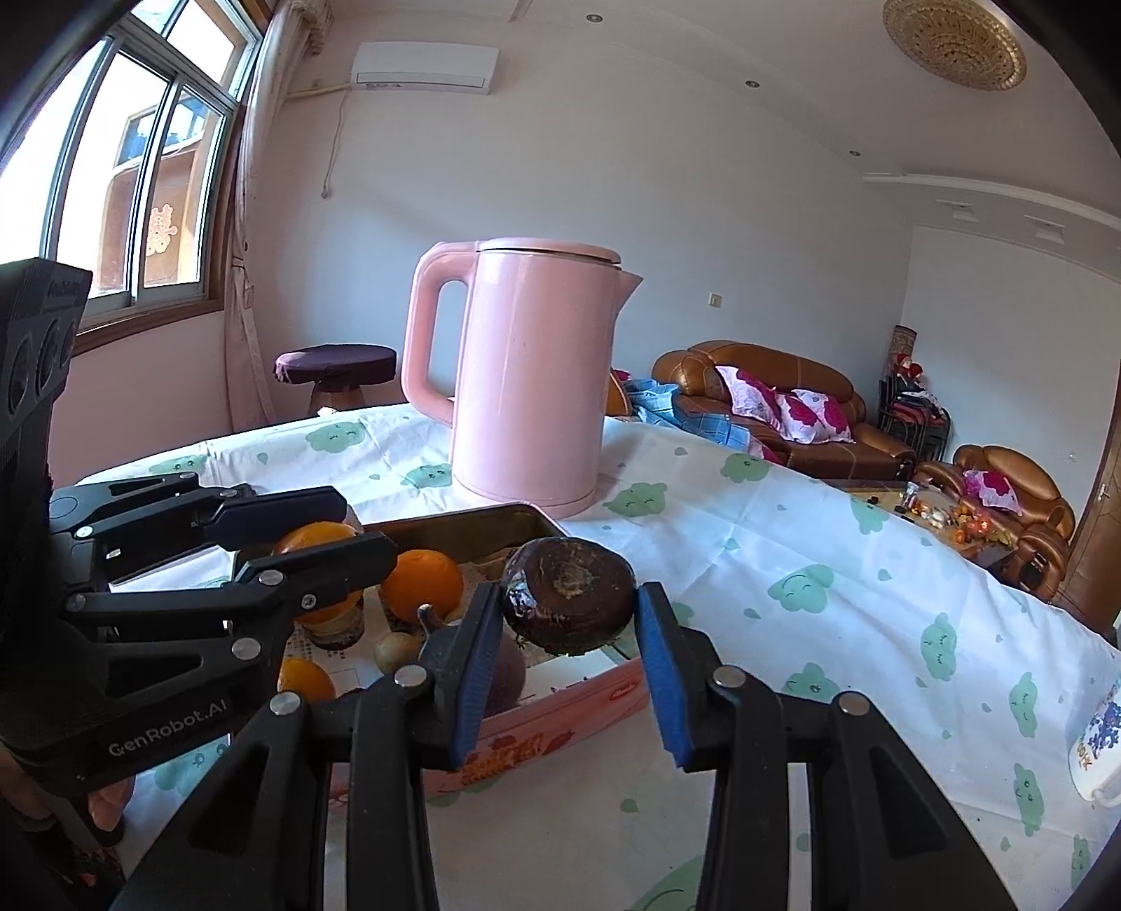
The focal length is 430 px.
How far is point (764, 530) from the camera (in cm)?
35.0
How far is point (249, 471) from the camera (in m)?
0.325
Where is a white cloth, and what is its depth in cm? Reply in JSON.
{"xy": [597, 823], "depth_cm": 13.7}
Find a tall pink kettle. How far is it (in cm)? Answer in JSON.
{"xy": [523, 419], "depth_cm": 33.9}
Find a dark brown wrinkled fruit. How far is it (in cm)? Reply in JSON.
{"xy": [566, 589], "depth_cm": 11.2}
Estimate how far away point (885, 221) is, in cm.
270.9
